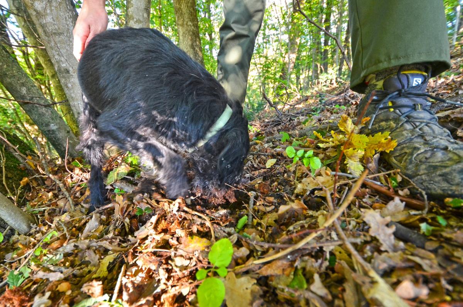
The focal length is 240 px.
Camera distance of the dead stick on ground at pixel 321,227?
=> Somewhere near 0.414 metres.
